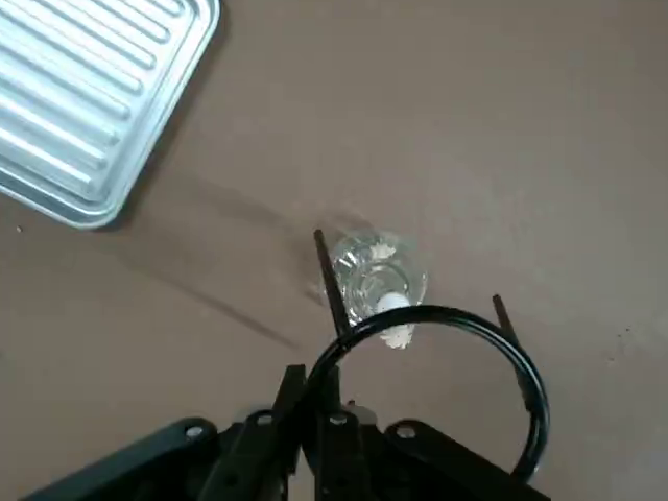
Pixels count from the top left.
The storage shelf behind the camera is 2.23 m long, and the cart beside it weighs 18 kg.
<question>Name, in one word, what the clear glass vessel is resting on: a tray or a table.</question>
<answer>Table</answer>
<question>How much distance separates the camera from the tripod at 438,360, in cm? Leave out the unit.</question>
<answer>36.1</answer>
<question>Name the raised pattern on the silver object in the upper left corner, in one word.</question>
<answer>Ridges</answer>
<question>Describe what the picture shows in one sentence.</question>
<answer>A black gripper holds a black ring with thin legs above a brown surface, near a clear glass vessel with white parts and a silver tray.</answer>
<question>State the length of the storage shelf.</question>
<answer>2.23 m</answer>
